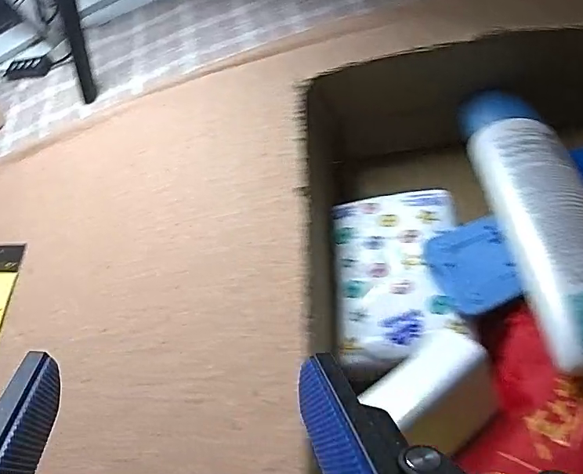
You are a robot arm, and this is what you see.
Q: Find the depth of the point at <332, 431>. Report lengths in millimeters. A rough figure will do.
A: It's roughly 92 millimeters from the lens.
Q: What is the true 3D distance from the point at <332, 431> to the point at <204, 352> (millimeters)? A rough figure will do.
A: I get 155 millimeters.
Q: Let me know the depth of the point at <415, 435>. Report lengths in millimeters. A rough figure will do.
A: That's 144 millimeters.
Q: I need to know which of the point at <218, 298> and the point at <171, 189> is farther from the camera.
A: The point at <171, 189> is further away.
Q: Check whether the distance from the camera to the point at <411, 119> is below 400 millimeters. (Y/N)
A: Y.
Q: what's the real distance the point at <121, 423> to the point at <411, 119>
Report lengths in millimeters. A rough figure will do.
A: My estimate is 214 millimeters.
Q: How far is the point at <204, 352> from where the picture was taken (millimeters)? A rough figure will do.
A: The point at <204, 352> sits about 237 millimeters away.
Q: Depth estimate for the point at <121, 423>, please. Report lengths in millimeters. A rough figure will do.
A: Maybe 228 millimeters.
